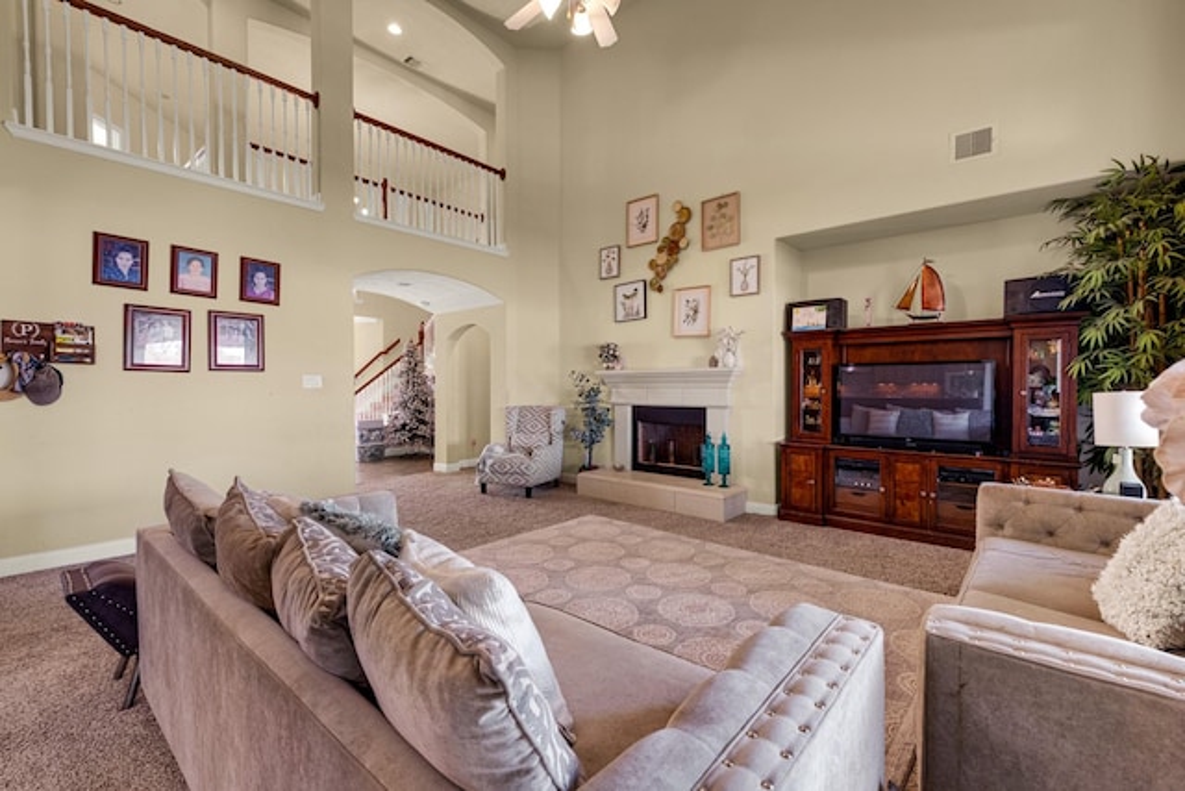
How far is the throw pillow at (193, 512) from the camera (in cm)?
158.9
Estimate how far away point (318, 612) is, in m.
0.981
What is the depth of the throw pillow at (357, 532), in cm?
139.9
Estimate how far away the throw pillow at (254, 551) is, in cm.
124.5
